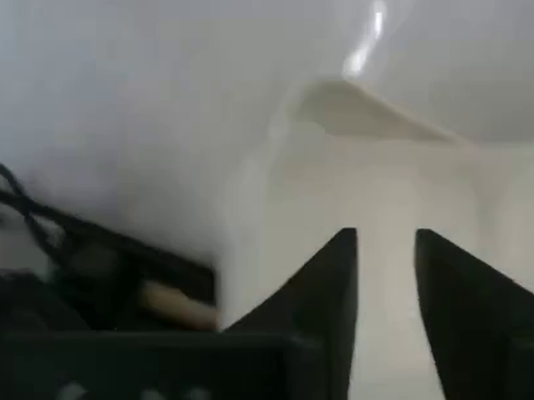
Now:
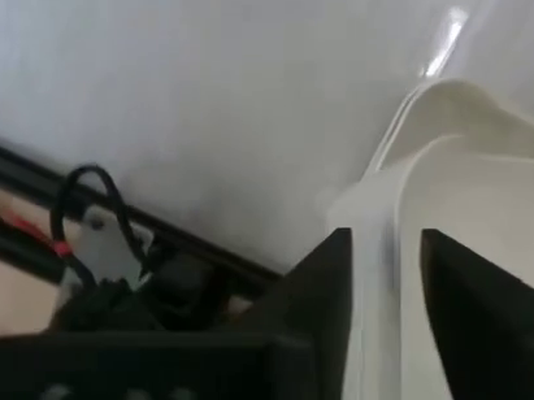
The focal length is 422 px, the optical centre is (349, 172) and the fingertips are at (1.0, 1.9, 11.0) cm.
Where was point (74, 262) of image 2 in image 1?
out of view
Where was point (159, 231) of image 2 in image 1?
[67, 225]
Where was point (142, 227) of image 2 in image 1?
[48, 221]
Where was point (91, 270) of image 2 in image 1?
out of view
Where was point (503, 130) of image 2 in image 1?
[380, 117]
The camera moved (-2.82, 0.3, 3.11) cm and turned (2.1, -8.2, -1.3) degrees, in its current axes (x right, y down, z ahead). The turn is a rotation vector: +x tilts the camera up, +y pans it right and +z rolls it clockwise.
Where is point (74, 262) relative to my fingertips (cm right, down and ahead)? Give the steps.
Same point in image 1: out of view, so can't triangulate
Estimated depth ≈ 28.5 cm
Right of the camera ≈ -18.8 cm
Down from the camera ≈ 6.2 cm
From the fingertips = (right, down, depth) - fingertips = (-18.8, 6.2, 28.5) - (1.0, 1.9, 11.0) = (-19.8, 4.3, 17.5) cm
Would the fingertips close on that exact spot? no
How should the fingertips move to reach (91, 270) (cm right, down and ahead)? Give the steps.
Same point in image 1: out of view, so can't triangulate
Estimated depth ≈ 29.2 cm
Right of the camera ≈ -18.0 cm
Down from the camera ≈ 6.9 cm
From the fingertips = (right, down, depth) - fingertips = (-18.0, 6.9, 29.2) - (1.0, 1.9, 11.0) = (-19.0, 5.0, 18.2) cm
Would the fingertips close on that exact spot? no
